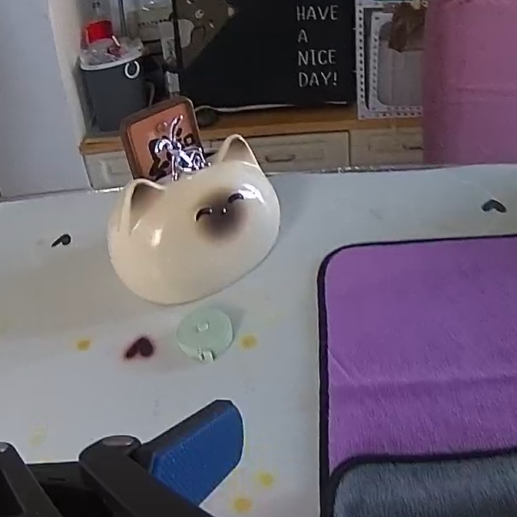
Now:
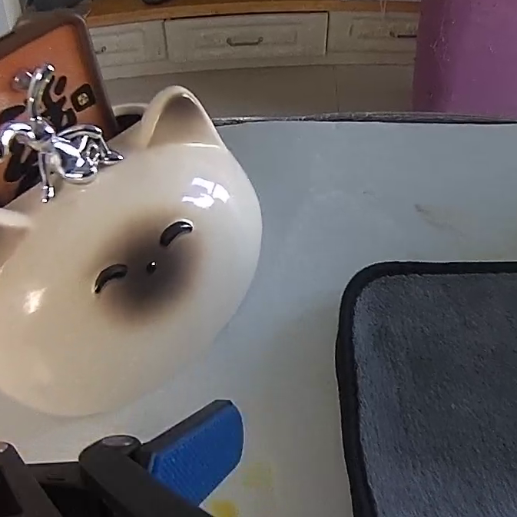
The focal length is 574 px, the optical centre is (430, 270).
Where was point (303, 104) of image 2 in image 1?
hidden
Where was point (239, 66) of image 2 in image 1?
hidden
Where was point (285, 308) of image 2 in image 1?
[292, 257]
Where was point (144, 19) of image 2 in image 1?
hidden
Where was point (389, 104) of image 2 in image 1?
hidden
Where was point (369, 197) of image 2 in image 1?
[344, 208]
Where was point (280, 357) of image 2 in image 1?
[287, 277]
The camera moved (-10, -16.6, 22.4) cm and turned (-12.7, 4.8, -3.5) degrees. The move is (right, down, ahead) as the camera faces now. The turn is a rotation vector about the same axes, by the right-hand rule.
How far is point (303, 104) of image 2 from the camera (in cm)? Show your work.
Same point in image 1: hidden, so can't triangulate
Depth ≈ 154.1 cm
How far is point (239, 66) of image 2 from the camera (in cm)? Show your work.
Same point in image 1: hidden, so can't triangulate
Depth ≈ 158.2 cm
